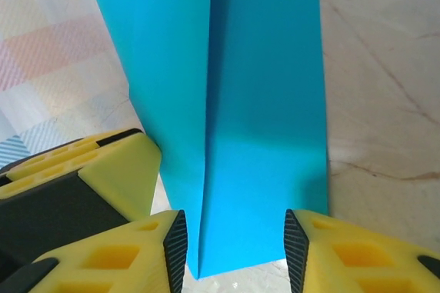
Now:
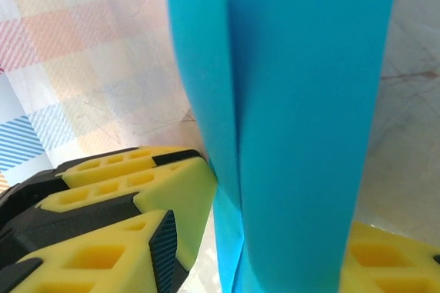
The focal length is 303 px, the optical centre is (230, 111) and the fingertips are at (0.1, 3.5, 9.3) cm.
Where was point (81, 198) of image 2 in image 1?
[25, 184]
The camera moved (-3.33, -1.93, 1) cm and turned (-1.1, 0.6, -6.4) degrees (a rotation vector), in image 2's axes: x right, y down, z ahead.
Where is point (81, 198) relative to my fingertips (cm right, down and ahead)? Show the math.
Match in image 1: (25, 184)
Lens distortion: small
Without the rotation = (25, 184) rotated by (1.1, -0.6, 6.4) degrees = (15, 155)
Shift in x = 15 − 81 = -66 px
Pixels from centre = 15 − 230 = -215 px
Depth = (focal length × move right − pixels from centre × move ahead) / shift = (303 × (-3.33) − (-215) × 1) / (-66) = (-1008.99 − (-215)) / (-66) = -793.99 / (-66) = 12.0 cm
Right of the camera = (x − centre x) × depth / focal length = (81 − 230) × 12.0 / 303 = -5.9 cm
Down from the camera = (y − centre y) × depth / focal length = (198 − 111) × 12.0 / 303 = 3.4 cm
Offset = (right, down, depth) − fingertips = (-5.9, 3.4, 12.0) − (0.1, 3.5, 9.3) = (-6.0, -0.1, 2.7) cm
Between the fingers? no
